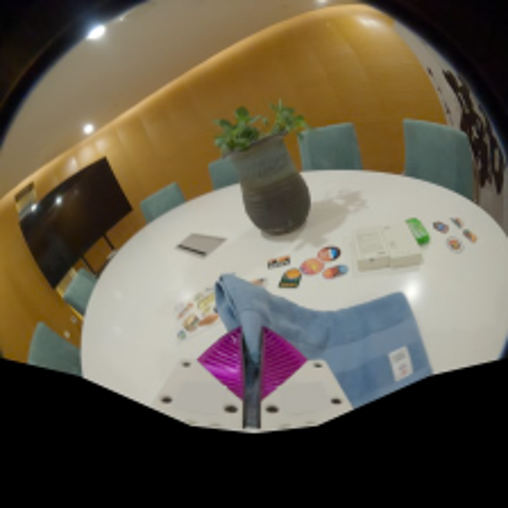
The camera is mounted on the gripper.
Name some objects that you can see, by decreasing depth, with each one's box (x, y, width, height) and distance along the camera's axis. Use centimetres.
- teal chair: [141, 181, 45, 41], 187.9 cm
- teal chair: [209, 159, 29, 31], 174.7 cm
- teal chair: [297, 122, 66, 48], 115.7 cm
- gray notebook: [177, 234, 48, 22], 81.8 cm
- dark ceramic vase: [229, 134, 82, 102], 51.0 cm
- round sticker: [318, 247, 22, 14], 45.7 cm
- round sticker: [299, 259, 25, 15], 43.9 cm
- green leafy plant: [215, 100, 93, 54], 42.0 cm
- round sticker: [322, 265, 27, 14], 39.8 cm
- white box: [354, 227, 36, 43], 37.0 cm
- green packet: [406, 218, 25, 27], 34.2 cm
- white box: [383, 222, 39, 46], 31.6 cm

